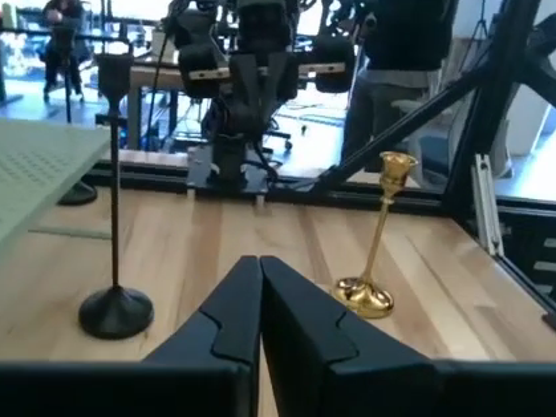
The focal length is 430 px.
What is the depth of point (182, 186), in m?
0.712
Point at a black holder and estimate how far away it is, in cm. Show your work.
Pixel: (117, 311)
Edge pixels: (116, 55), (116, 339)
Apparent size = 339 - 55 = 284 px
Physical size ≈ 24.4 cm
Depth = focal length × physical size / apparent size = 430 × 24.4 / 284 = 36.9 cm
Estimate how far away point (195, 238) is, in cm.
58.1
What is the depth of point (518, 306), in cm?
49.0
